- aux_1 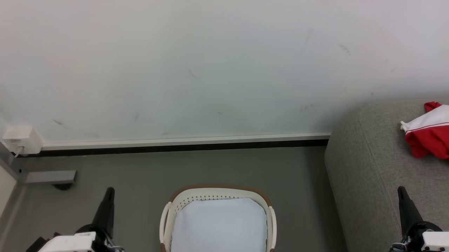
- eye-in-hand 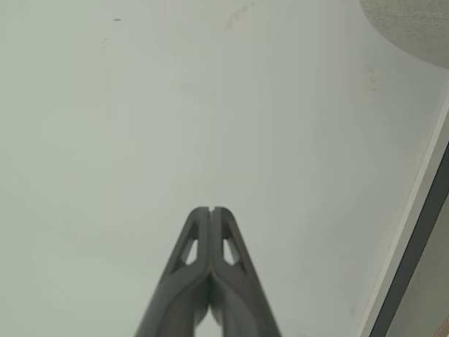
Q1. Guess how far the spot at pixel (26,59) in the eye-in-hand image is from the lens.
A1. 50.4 centimeters

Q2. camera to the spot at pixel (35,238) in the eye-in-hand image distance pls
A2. 61.6 centimeters

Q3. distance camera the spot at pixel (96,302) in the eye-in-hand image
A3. 68.9 centimeters

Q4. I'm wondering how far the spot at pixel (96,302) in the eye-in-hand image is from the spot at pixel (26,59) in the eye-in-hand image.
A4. 46.4 centimeters

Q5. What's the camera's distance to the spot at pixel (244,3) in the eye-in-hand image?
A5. 50.7 centimeters

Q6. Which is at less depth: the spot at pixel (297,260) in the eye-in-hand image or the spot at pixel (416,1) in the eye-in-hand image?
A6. the spot at pixel (416,1) in the eye-in-hand image

